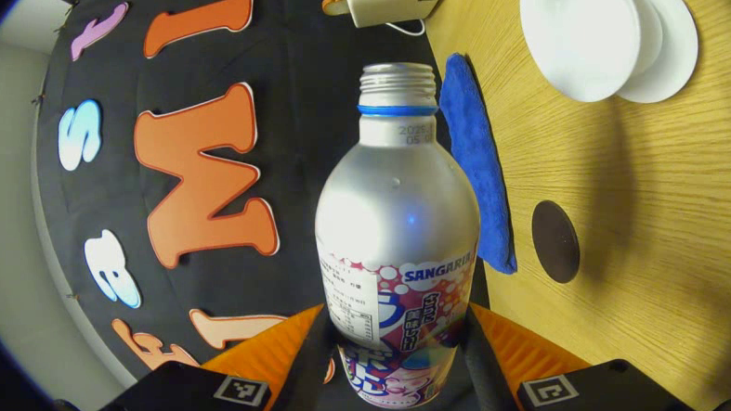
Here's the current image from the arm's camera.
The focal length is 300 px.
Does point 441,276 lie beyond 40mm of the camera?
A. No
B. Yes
B. Yes
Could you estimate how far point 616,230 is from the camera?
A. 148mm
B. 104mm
A. 148mm
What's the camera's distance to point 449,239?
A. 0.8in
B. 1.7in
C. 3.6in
C. 3.6in
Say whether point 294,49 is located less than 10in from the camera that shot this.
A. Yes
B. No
B. No
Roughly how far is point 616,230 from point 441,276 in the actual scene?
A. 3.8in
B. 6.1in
B. 6.1in
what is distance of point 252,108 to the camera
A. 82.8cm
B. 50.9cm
B. 50.9cm
